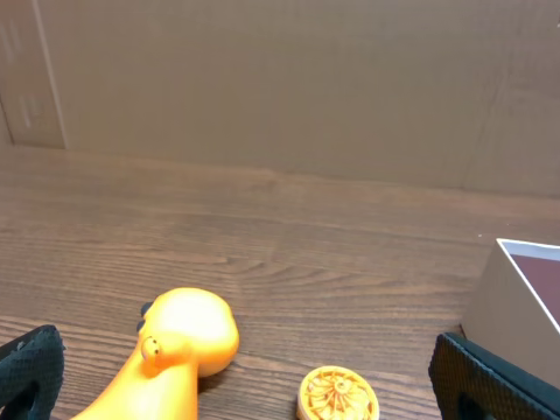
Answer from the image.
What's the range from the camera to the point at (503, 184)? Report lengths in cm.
Depth: 60.3 centimetres.
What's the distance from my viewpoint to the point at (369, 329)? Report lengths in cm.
Its depth is about 33.7 centimetres.
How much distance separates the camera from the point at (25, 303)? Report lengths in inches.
Close to 12.7 inches.
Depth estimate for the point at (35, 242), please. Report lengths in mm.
Its depth is about 402 millimetres.
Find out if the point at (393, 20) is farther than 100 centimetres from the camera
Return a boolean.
False
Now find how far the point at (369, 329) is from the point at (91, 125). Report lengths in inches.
Close to 21.2 inches.
